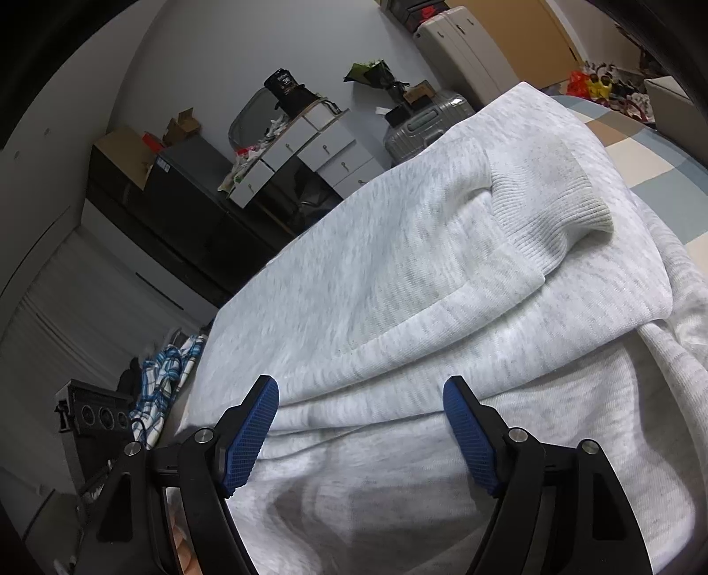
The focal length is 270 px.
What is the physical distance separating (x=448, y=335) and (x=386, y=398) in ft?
0.13

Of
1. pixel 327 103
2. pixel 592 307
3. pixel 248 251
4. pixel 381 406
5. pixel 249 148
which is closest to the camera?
pixel 592 307

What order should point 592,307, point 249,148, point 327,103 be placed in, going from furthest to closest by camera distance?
point 249,148, point 327,103, point 592,307

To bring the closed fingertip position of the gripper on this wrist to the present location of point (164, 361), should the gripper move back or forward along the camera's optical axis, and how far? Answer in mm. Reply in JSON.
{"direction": "forward", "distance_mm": 281}

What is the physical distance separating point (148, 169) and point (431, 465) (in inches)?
92.22

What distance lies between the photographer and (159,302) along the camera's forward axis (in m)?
2.26

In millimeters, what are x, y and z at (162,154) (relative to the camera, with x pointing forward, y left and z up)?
(1284, 1370, 1036)

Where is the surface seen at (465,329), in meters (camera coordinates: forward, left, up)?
(0.092, -0.036, -0.008)

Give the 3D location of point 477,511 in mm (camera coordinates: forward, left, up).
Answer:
(70, -40, -72)

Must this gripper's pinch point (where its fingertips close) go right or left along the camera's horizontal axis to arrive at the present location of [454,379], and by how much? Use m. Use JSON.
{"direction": "right", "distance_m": 0.033}

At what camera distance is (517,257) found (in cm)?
8.6

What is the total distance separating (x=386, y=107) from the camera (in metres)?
1.36

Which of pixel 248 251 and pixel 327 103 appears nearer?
pixel 327 103

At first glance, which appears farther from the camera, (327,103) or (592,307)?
(327,103)

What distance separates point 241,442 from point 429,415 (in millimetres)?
77

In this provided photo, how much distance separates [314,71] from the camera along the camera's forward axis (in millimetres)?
1220

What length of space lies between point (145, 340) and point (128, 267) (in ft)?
2.62

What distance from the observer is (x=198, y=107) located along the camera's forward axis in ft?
4.55

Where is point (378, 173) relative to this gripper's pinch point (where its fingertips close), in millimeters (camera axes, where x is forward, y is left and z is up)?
(1257, -86, 764)

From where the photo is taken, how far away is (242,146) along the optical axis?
63.20 inches

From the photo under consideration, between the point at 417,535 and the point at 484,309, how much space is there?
9.0 centimetres

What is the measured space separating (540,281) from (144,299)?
3.06 metres

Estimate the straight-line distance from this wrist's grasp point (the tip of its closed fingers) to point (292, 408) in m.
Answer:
0.04

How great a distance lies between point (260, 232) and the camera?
1.76 meters

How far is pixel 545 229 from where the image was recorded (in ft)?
0.28

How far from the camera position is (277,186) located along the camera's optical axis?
5.901ft

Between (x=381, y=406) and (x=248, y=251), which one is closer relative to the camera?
(x=381, y=406)
